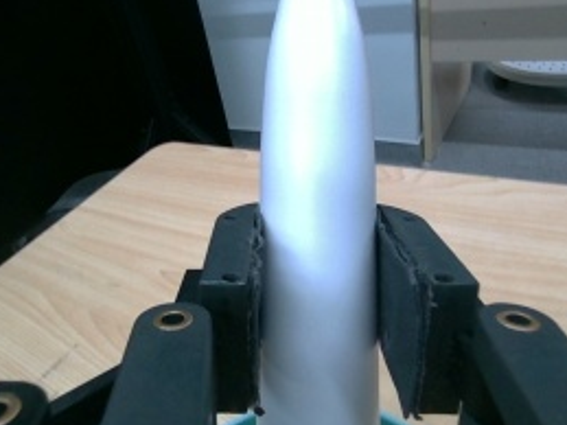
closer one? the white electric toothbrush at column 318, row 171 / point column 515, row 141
The white electric toothbrush at column 318, row 171.
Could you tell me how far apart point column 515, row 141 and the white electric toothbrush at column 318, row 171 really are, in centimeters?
154 cm.
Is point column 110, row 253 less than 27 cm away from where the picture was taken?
No.
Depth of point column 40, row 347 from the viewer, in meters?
0.33 m.
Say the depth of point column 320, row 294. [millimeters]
90 mm.
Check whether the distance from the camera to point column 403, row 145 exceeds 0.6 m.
Yes.
